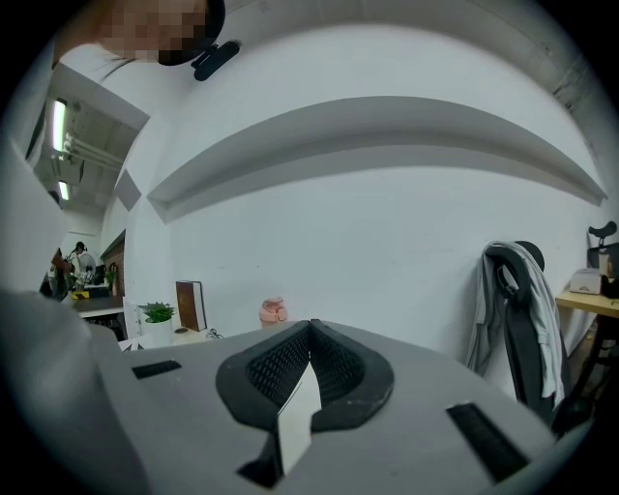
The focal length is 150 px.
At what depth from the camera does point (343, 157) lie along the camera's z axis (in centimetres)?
43.5

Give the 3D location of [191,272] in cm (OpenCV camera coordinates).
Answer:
(-56.1, 11.5, 57.9)

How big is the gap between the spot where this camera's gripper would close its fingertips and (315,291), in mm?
329

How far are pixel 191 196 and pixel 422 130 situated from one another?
1.06 metres

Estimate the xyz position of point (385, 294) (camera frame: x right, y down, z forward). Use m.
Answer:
(0.212, 0.131, 0.375)

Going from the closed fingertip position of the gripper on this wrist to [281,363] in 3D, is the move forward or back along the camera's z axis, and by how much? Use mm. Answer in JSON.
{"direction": "back", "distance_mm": 33}

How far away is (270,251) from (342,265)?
9.35 inches

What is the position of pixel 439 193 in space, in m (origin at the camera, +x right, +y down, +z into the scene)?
(0.400, -0.168, 0.349)

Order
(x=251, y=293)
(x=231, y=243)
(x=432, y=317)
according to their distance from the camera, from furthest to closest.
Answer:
(x=231, y=243)
(x=251, y=293)
(x=432, y=317)

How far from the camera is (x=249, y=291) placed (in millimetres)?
486

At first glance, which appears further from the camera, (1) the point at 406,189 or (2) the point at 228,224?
(2) the point at 228,224

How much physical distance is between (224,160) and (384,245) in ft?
2.17

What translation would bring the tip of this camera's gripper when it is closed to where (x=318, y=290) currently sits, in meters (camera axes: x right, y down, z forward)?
(0.032, 0.073, 0.317)

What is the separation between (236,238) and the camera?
1.696ft

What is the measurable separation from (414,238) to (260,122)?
0.57 meters

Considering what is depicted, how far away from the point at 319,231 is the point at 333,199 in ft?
0.35

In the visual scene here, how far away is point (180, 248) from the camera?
2.031ft

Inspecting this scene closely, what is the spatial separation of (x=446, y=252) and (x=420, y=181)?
23.1cm

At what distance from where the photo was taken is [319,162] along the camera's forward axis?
0.45 m

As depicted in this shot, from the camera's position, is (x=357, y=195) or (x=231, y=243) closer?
(x=357, y=195)

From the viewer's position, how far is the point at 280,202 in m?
0.48

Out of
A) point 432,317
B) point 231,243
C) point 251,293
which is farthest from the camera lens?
point 231,243

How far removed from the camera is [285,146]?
470mm

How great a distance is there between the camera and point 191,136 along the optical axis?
18.21 inches

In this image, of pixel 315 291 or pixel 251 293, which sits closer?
pixel 315 291

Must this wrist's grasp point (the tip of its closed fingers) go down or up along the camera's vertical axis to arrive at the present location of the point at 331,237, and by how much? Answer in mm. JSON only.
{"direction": "up", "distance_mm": 85}

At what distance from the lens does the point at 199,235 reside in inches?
22.77
